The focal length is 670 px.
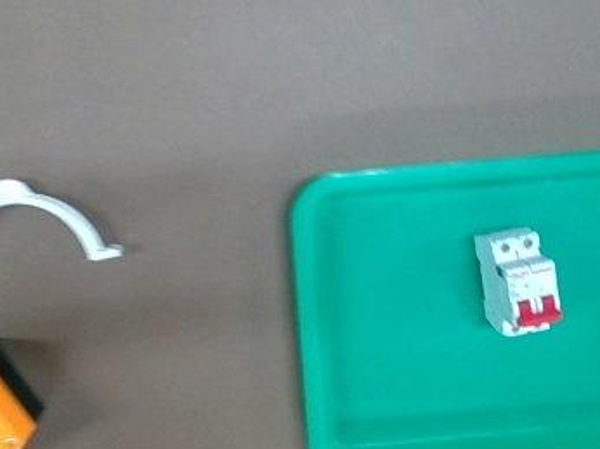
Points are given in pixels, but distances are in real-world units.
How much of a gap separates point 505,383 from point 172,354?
11.08 inches

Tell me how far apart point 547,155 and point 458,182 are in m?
0.070

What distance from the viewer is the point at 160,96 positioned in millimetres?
509

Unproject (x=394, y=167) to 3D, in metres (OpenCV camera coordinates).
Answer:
(0.073, -0.044, 0.527)

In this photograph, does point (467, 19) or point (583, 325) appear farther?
point (583, 325)

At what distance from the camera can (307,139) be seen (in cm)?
52.4

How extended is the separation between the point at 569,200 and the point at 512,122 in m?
0.080

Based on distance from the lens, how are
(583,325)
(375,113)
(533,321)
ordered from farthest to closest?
(583,325), (375,113), (533,321)

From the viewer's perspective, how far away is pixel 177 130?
0.515 meters

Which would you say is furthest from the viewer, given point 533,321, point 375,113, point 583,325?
point 583,325

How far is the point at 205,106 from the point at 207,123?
0.043 feet

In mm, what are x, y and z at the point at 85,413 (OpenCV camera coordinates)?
(-180, 159, 551)

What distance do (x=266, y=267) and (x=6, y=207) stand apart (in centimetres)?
21.0

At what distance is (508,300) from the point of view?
1.625 feet

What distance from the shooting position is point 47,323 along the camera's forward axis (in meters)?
0.535

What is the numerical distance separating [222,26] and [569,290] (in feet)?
1.149

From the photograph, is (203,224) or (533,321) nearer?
(533,321)

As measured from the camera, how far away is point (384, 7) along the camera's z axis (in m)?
0.510

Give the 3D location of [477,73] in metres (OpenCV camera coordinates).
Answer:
(0.136, -0.116, 0.524)

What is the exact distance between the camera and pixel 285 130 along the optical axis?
521 millimetres

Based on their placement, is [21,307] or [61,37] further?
[21,307]

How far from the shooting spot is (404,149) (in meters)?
0.531

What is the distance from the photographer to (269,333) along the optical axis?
1.805 ft
